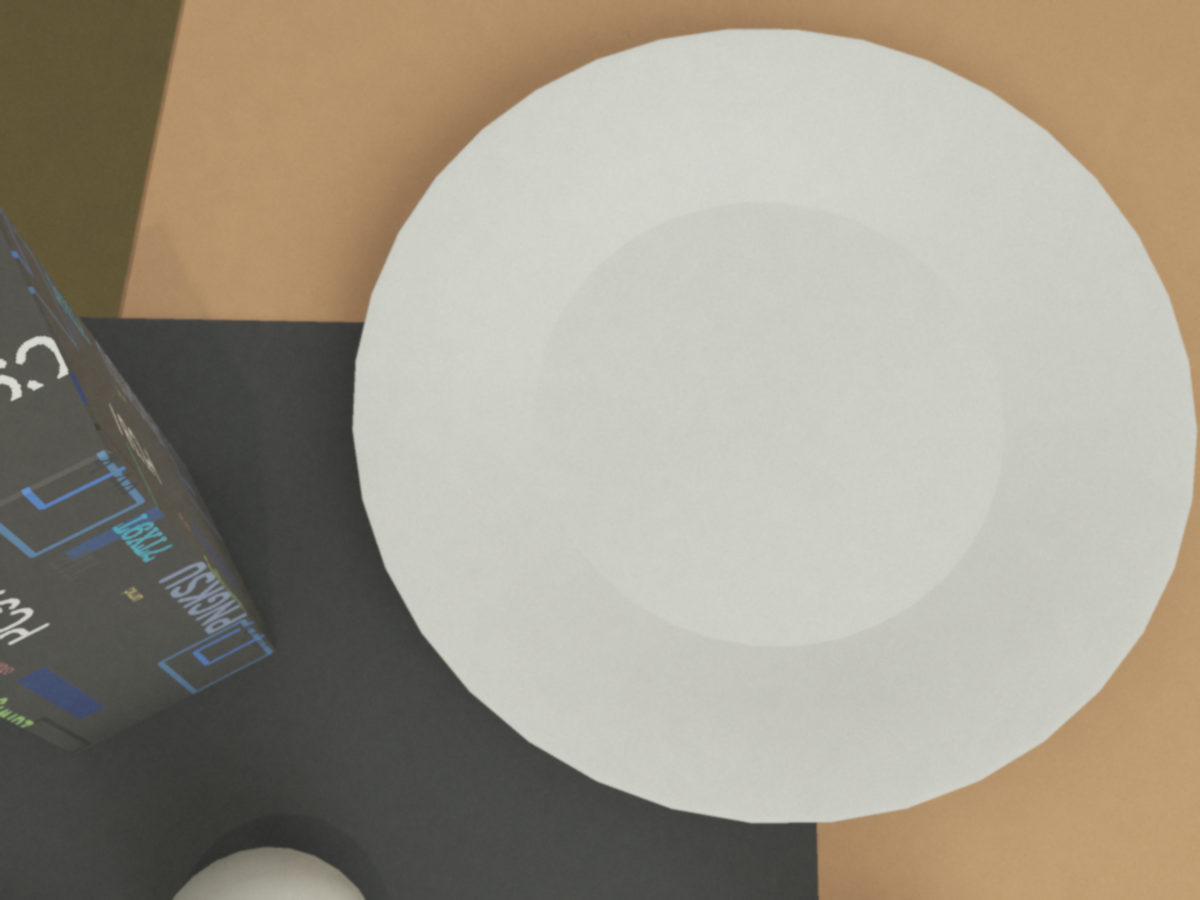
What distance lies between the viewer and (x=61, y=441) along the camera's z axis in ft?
1.145

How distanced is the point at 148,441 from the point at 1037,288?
0.290 m

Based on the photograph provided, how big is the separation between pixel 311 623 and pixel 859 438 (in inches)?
7.26

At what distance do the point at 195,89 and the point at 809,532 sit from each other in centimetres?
26.3

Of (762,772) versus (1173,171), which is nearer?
(762,772)

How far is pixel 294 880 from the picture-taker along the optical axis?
46.3 cm

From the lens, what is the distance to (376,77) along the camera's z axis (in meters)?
0.603

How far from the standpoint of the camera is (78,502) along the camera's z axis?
363 mm

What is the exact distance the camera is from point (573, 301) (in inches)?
22.48

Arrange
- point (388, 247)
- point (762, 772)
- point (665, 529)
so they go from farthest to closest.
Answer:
point (388, 247) → point (665, 529) → point (762, 772)

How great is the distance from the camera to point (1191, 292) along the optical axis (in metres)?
0.579

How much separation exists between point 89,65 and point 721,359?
105.8cm

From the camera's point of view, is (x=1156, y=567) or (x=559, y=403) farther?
(x=559, y=403)

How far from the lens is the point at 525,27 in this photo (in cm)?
60.9

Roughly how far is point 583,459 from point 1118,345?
0.176m

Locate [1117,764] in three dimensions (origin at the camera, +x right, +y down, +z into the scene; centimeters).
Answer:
(15.9, 9.7, 52.9)

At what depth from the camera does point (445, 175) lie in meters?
0.565

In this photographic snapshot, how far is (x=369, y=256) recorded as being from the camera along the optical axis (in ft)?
1.906

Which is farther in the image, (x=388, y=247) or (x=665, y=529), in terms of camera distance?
(x=388, y=247)

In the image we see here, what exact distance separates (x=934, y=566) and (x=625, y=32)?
0.218 metres

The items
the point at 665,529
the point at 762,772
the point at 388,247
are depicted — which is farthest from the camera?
the point at 388,247

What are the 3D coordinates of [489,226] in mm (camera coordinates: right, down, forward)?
(-36, -74, 567)

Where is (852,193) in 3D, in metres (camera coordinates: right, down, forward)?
(0.085, -0.087, 0.582)
